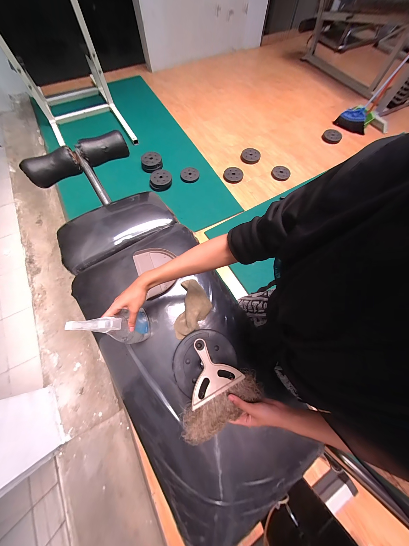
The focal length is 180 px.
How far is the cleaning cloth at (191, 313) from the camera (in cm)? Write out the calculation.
Endpoints: (191, 279), (181, 340)
True span ≈ 18.1 cm
Span in the image = sqrt((191 - 181)^2 + (340 - 279)^2) = 62 px
Depth = focal length * true span / span in the image = 180 * 18.1 / 62 = 52.5 cm
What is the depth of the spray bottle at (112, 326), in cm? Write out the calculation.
Endpoints: (64, 329), (150, 324)
True span ≈ 20.0 cm
Span in the image = sqrt((150 - 64)^2 + (329 - 324)^2) = 86 px
Depth = focal length * true span / span in the image = 180 * 20.0 / 86 = 41.9 cm
